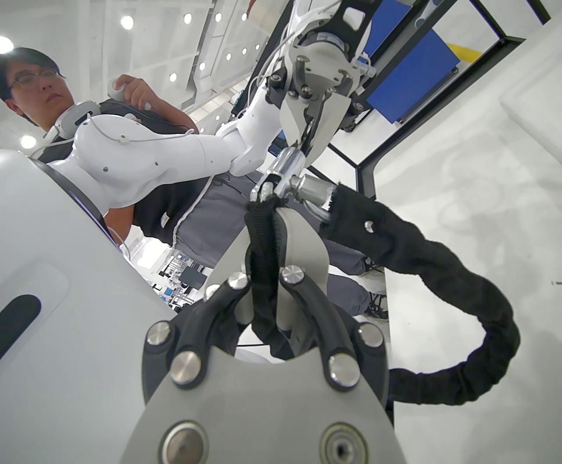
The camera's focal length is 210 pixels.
depth at the spot at pixel (437, 85) = 49.7 in
nearer item, the spot at pixel (133, 301) vs the spot at pixel (168, 274) = the spot at pixel (133, 301)
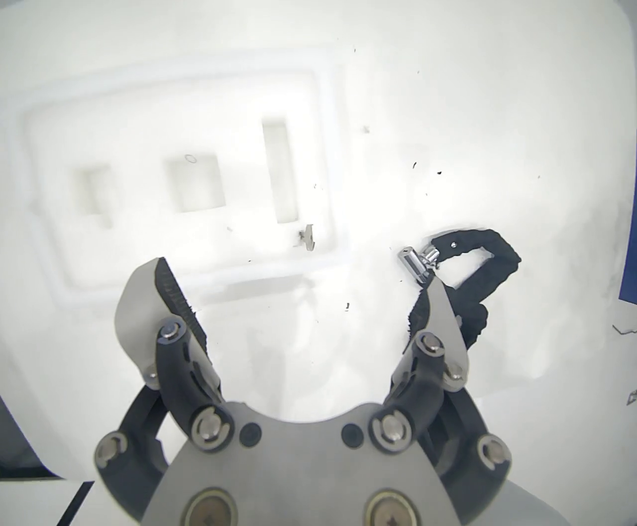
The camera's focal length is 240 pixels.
depth at the tray at (329, 125) = 8.6 in
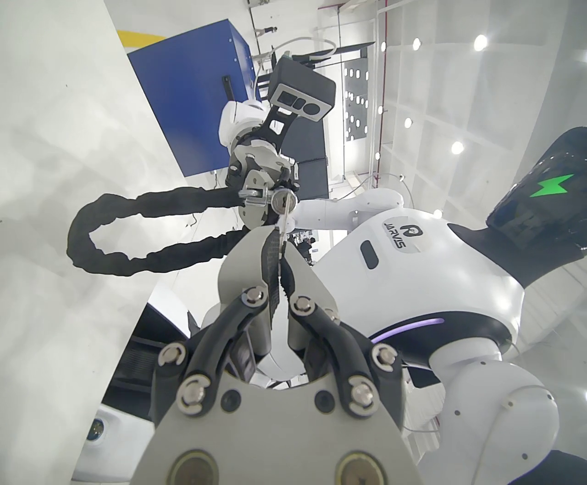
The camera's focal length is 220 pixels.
depth at the spot at pixel (476, 89) = 129.9 in
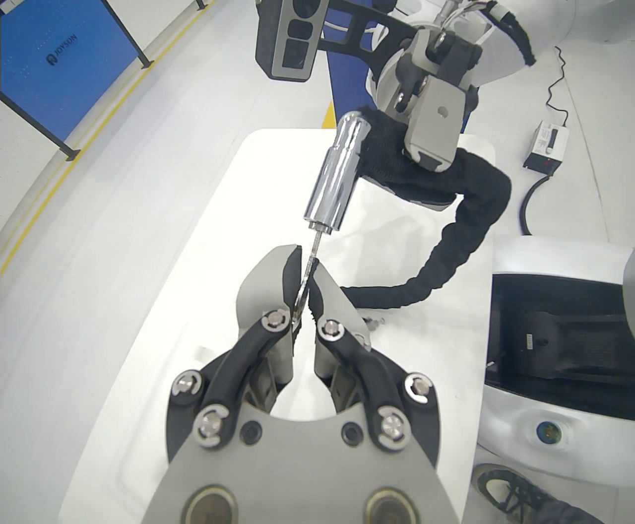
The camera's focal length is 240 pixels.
depth at the chrome lock at (337, 173) = 3.7 in
